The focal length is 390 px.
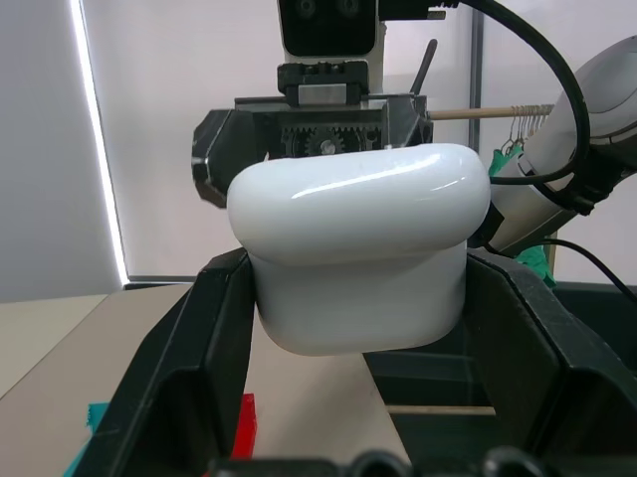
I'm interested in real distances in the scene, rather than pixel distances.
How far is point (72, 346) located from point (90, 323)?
0.072 meters

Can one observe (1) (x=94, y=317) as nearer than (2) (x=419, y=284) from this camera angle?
No

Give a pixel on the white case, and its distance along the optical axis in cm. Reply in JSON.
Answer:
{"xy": [359, 264], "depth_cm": 8.7}

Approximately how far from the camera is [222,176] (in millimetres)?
112

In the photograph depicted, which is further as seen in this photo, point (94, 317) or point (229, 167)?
point (94, 317)

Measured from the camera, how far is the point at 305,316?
0.093m

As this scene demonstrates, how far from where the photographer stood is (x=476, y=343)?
0.088 meters

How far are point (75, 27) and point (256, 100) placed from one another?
3.850ft

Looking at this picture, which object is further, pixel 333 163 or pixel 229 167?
pixel 229 167

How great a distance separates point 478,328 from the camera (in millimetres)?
87

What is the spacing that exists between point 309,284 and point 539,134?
0.273m

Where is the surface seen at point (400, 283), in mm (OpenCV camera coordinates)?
(18, 10, 89)

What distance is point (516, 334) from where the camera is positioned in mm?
69

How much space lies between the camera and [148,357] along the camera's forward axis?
0.207ft

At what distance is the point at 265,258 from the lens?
0.082 meters

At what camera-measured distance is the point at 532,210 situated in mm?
293

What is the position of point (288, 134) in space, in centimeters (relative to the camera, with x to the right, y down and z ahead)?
(-1.2, -4.0, 14.9)
